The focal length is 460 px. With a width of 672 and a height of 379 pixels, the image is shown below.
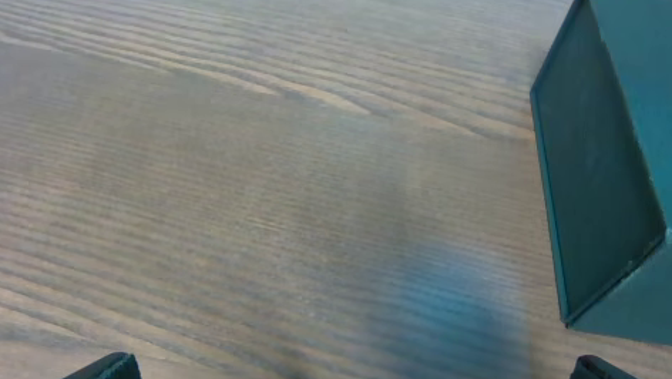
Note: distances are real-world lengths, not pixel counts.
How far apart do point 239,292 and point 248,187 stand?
0.066 meters

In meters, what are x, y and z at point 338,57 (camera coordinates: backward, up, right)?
(-0.346, 0.096, 0.002)

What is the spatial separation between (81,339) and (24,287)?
0.042m

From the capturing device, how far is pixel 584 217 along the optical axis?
0.219 m

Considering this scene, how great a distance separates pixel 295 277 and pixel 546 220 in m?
0.147

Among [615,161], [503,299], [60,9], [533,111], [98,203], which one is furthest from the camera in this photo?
[60,9]

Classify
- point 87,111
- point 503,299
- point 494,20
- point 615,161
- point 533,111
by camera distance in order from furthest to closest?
point 494,20 → point 533,111 → point 87,111 → point 503,299 → point 615,161

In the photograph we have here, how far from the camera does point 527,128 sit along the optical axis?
311 millimetres

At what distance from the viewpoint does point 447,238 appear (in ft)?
0.818

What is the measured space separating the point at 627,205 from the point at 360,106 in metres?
0.175

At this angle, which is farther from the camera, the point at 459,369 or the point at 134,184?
the point at 134,184

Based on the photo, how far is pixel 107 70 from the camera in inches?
12.62

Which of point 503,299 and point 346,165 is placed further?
point 346,165

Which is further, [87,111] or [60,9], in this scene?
[60,9]

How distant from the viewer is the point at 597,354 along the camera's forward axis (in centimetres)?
21.2

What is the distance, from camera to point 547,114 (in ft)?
0.977

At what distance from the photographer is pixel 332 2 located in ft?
1.294

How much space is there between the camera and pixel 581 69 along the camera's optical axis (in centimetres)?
25.9

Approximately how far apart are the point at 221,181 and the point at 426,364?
148mm

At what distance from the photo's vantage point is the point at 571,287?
219 millimetres

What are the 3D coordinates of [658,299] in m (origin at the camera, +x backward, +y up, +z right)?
(-0.187, -0.047, 0.136)

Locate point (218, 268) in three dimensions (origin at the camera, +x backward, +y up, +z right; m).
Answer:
(-0.231, -0.040, -0.058)

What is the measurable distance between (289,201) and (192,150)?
7.0 centimetres
